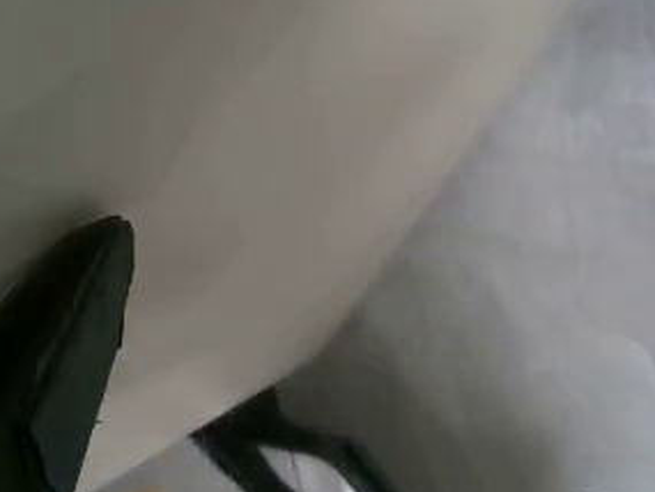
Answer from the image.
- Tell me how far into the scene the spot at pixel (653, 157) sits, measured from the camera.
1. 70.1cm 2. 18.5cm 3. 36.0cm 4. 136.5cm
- 1
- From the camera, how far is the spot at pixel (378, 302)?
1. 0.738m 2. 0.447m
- 1
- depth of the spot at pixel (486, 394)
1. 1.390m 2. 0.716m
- 2
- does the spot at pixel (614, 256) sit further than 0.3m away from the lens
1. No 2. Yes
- 2
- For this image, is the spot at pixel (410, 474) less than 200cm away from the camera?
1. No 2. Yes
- 2
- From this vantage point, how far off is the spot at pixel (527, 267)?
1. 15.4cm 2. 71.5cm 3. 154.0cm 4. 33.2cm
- 2
